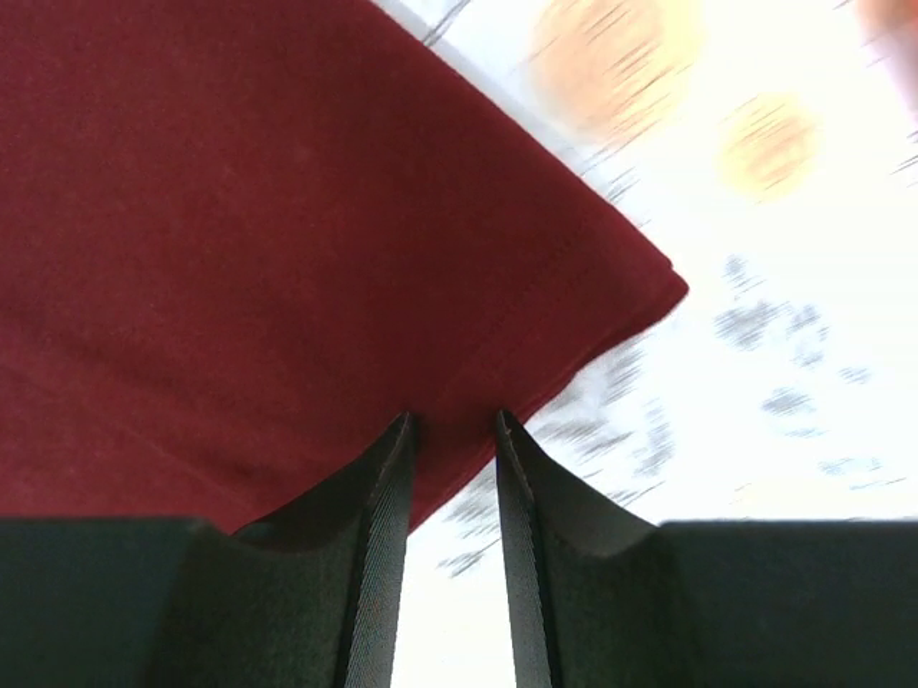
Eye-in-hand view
Input: What's the sideways correction so the jaws line up with the maroon cloth located at (x=281, y=237)? In mm, please. Just the number. Positive means right.
Output: -42
Input: Tell me how much farther the gripper must advance to line up with the maroon cloth located at (x=281, y=237). In mm, please. Just the number.
Output: 27
